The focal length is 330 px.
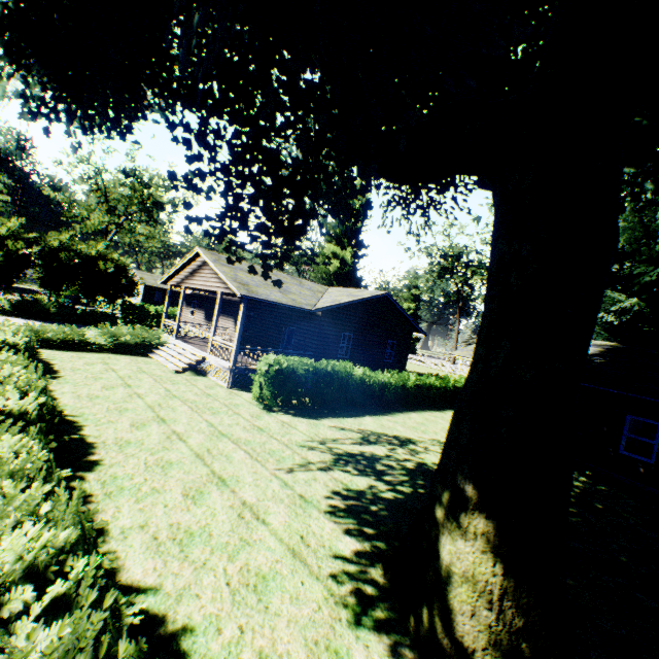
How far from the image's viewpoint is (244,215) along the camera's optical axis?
6242 mm

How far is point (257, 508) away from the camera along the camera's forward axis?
6.74 meters

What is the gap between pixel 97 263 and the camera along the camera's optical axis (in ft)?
93.1

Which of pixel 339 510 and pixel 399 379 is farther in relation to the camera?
pixel 399 379

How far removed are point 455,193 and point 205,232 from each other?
927 centimetres

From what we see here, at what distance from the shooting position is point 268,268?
6617 mm

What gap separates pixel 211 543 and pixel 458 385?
68.0 ft

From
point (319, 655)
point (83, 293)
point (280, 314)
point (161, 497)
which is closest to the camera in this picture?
point (319, 655)

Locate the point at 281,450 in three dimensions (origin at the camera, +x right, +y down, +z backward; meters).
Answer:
(-1.42, 3.60, -9.80)

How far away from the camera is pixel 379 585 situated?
531cm

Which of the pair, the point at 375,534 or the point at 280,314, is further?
the point at 280,314

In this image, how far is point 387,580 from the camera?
546 centimetres

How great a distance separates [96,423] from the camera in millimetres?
9172

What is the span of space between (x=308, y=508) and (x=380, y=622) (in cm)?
273

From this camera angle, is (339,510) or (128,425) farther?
(128,425)

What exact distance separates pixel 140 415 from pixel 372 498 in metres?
7.51

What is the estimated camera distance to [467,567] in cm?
411

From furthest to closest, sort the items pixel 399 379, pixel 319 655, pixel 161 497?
pixel 399 379 > pixel 161 497 > pixel 319 655

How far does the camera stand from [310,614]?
4547 millimetres

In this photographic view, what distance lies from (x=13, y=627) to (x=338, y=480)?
6.73m

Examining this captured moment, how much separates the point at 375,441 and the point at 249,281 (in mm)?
10059

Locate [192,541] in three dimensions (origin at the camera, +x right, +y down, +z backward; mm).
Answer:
(-2285, 3517, -5477)

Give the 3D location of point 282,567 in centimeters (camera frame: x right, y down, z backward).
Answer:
(-75, 382, -528)
